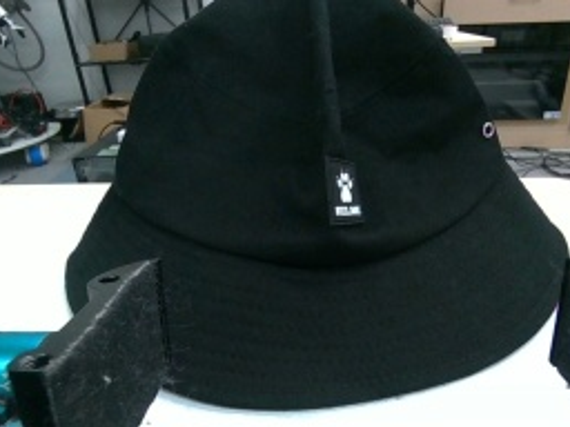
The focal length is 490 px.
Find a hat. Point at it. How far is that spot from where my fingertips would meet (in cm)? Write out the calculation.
Where the fingertips would meet: pixel (347, 294), depth: about 11.2 cm
Hat: pixel (317, 190), depth: about 22.6 cm
Ahead = object depth - fingertip depth = 22.6 - 11.2 = 11.4 cm
Right of the fingertips: about -0.5 cm
Down from the fingertips: about -4.2 cm
Straight-line distance = sqrt(ahead^2 + right^2 + down^2) = sqrt(11.4^2 + (-0.5)^2 + (-4.2)^2) = 12.2 cm
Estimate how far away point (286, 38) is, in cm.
24.1
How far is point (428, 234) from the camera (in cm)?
24.8
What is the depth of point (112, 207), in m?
0.268
